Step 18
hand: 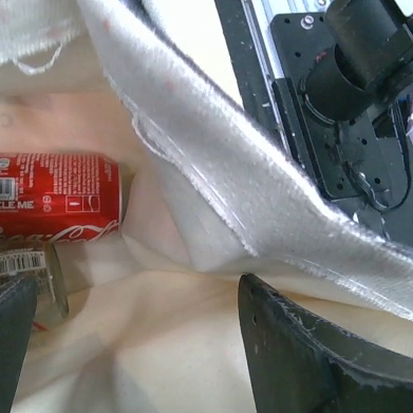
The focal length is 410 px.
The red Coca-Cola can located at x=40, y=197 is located 148 millimetres from the end effector's fingertips.
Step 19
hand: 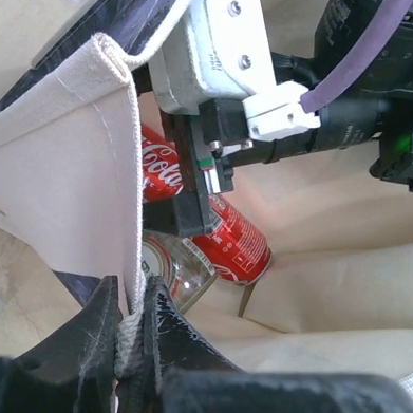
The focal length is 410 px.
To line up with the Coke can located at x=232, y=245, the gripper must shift right.
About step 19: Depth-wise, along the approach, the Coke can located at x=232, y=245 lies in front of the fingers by 170 millimetres.
